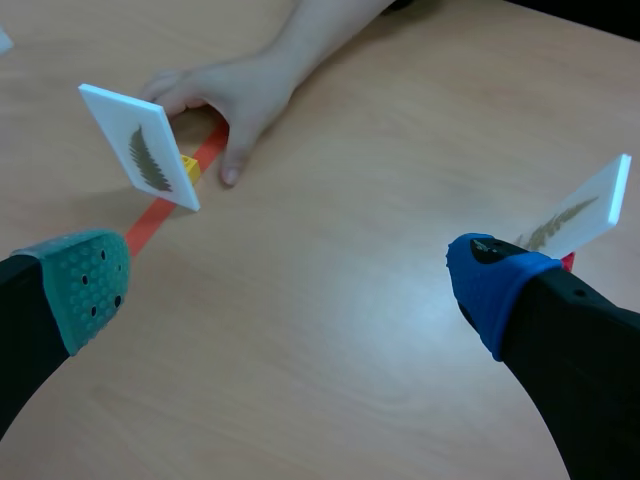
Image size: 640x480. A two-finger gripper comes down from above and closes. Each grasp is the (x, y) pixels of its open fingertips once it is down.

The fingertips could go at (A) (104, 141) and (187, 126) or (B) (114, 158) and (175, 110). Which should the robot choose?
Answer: B

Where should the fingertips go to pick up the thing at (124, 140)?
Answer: [[112, 159], [136, 96]]

